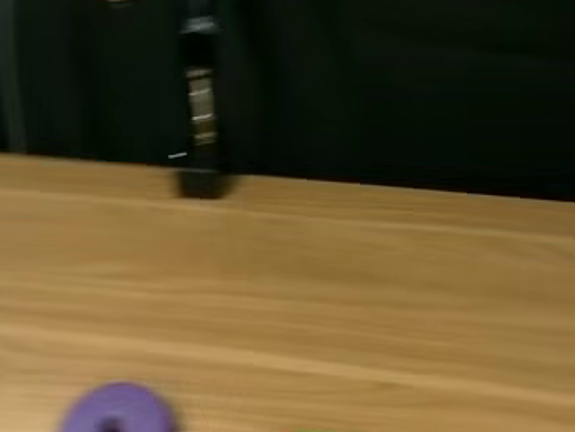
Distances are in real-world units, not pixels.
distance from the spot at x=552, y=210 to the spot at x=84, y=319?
43.3 cm

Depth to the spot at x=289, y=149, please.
79.2 cm

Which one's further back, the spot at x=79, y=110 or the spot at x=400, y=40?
the spot at x=79, y=110

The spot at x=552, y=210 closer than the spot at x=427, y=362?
no

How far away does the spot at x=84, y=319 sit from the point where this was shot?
51.6 cm

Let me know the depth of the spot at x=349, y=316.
51.7 cm

